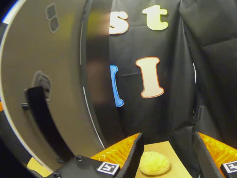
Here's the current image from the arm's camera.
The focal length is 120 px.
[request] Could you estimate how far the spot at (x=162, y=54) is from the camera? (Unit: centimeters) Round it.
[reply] 79
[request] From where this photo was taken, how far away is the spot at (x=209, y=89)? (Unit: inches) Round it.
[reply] 21
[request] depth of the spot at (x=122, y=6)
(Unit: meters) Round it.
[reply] 0.78
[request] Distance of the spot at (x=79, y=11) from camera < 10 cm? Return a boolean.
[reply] false
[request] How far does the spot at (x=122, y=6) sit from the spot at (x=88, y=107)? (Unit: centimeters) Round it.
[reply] 90
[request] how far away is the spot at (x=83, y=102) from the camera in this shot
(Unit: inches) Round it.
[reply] 13
